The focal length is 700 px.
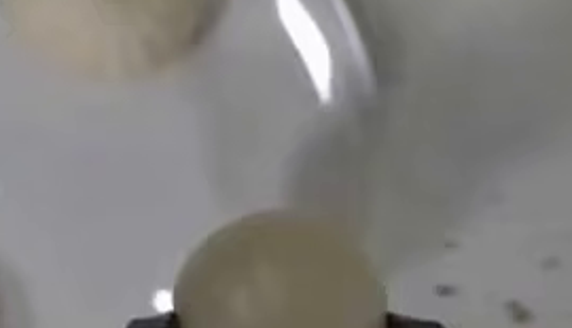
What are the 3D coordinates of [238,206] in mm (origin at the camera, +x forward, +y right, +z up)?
(334, -24, -20)

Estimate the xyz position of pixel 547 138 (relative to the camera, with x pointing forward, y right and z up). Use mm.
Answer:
(381, 140, 14)

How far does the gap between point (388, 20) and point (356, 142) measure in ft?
0.206

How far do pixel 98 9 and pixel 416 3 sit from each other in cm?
15.5

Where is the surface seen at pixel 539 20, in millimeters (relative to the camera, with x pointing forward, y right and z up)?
(367, 131, 75)

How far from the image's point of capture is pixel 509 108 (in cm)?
37.2

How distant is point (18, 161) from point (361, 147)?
16.7 cm

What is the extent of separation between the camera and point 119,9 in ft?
1.002

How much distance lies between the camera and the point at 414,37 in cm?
35.2

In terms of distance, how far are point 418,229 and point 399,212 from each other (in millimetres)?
15

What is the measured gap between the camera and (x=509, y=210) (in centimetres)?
38.3

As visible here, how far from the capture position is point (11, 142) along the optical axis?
1.011ft

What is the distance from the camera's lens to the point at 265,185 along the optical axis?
33.4cm

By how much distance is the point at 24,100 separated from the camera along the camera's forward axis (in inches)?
12.06

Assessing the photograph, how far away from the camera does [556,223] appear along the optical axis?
39.2 cm

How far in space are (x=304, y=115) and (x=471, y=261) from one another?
0.428ft

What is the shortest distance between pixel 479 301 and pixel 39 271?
234 millimetres

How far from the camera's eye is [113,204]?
0.323m
